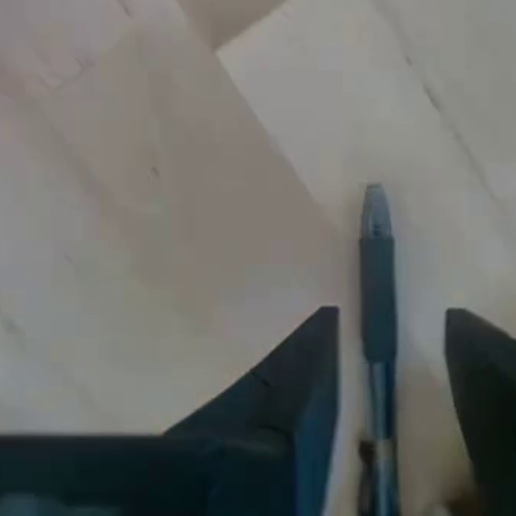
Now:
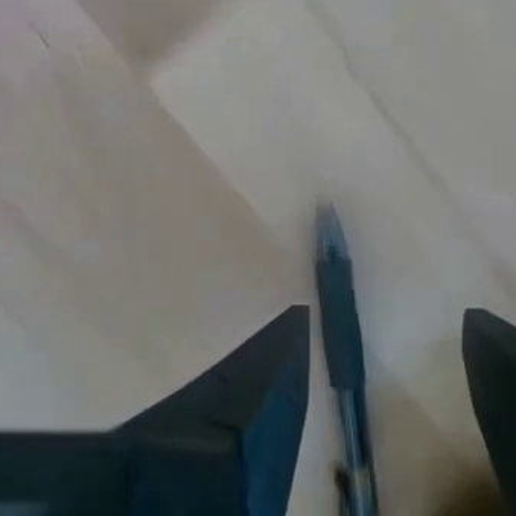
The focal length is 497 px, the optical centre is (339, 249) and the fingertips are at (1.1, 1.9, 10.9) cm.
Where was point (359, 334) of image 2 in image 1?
[395, 309]
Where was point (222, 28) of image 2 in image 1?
[294, 15]
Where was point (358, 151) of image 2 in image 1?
[409, 139]
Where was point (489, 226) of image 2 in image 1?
out of view
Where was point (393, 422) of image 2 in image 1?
[418, 397]
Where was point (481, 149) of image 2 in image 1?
out of view
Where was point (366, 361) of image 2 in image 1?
[399, 336]
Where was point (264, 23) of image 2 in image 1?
[332, 14]
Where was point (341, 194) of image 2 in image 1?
[388, 179]
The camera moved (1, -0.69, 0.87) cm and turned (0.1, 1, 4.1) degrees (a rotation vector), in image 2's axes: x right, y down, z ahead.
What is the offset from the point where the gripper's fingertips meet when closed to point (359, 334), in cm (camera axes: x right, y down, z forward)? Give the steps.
Match in image 1: (395, 309)
Lens distortion: small
Without the rotation = (395, 309) rotated by (-0.1, -1, -4.1) degrees = (390, 306)
Shift in x = 390 - 359 = 31 px
Pixels from centre = 390 - 339 = 51 px
Depth = (focal length × move right - pixels from centre × move ahead) / shift = (497 × 1 - 51 × 0.87) / 31 = (497 - 44.37) / 31 = 452.63 / 31 = 14.6 cm
Right of the camera = (x - centre x) × depth / focal length = (359 - 339) × 14.6 / 497 = 0.6 cm
Down from the camera = (y - centre y) × depth / focal length = (334 - 249) × 14.6 / 497 = 2.5 cm
From the fingertips = (right, down, depth) - fingertips = (0.6, 2.5, 14.6) - (1.1, 1.9, 10.9) = (-0.5, 0.6, 3.7) cm
Between the fingers? no
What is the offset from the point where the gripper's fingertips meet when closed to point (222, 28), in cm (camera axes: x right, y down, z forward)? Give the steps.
Match in image 1: (294, 15)
Lens distortion: small
Without the rotation = (294, 15) rotated by (-0.1, -1, -4.1) degrees = (269, 20)
Shift in x = 269 - 222 = 47 px
Pixels from centre = 269 - 339 = -70 px
Depth = (focal length × move right - pixels from centre × move ahead) / shift = (497 × 1 - (-70) × 0.87) / 47 = (497 - (-60.9)) / 47 = 557.9 / 47 = 11.9 cm
Right of the camera = (x - centre x) × depth / focal length = (222 - 339) × 11.9 / 497 = -2.8 cm
Down from the camera = (y - centre y) × depth / focal length = (28 - 249) × 11.9 / 497 = -5.3 cm
From the fingertips = (right, down, depth) - fingertips = (-2.8, -5.3, 11.9) - (1.1, 1.9, 10.9) = (-3.9, -7.2, 1.0) cm
Between the fingers? no
